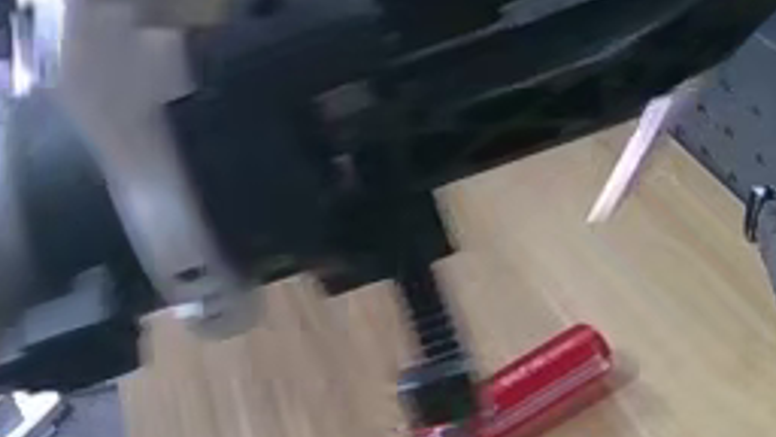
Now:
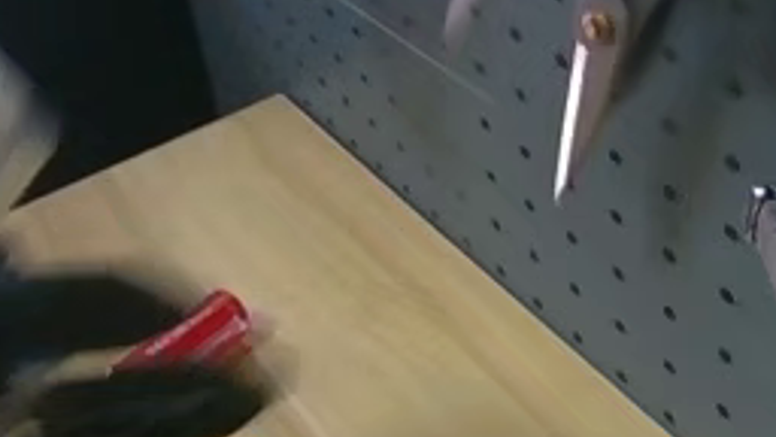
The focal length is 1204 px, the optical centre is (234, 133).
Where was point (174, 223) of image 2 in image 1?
[532, 245]
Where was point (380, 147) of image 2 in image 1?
[767, 184]
